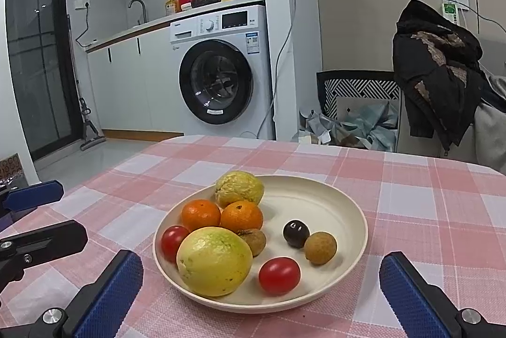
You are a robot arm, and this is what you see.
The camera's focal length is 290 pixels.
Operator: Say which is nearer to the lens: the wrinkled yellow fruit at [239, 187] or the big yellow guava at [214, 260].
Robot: the big yellow guava
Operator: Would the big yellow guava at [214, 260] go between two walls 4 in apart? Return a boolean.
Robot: true
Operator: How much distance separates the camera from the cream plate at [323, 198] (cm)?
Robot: 30.1 cm
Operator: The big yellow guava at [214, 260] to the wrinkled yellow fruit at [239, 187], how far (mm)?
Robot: 113 mm
